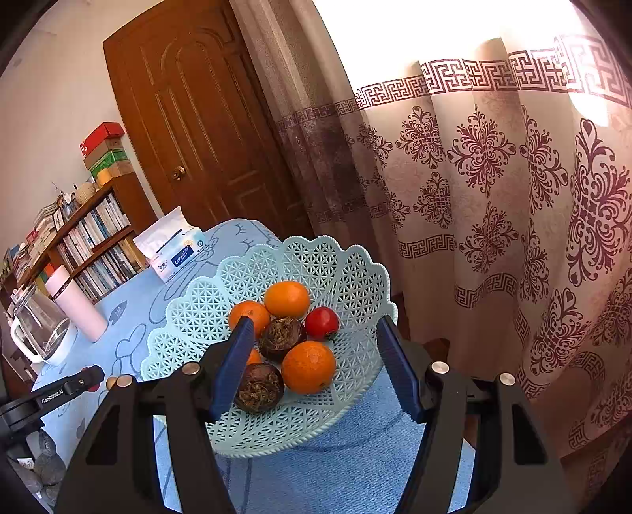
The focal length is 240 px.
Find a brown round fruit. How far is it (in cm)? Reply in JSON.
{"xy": [262, 388], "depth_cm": 14.5}
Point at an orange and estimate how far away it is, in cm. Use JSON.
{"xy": [308, 368], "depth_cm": 14.5}
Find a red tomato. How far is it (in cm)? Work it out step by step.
Pixel: (321, 322)
Edges: (309, 335), (333, 311)
Size in pixels = sqrt((333 - 309)^2 + (335 - 311)^2) = 34 px
Physical size: about 2.8 cm
Distance = focal length * physical size / size in pixels = 240 * 2.8 / 34 = 19.8 cm
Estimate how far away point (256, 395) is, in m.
0.141
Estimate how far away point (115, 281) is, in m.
1.115
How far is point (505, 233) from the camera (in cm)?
34.2
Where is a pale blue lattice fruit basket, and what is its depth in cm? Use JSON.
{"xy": [343, 280], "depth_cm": 22.0}
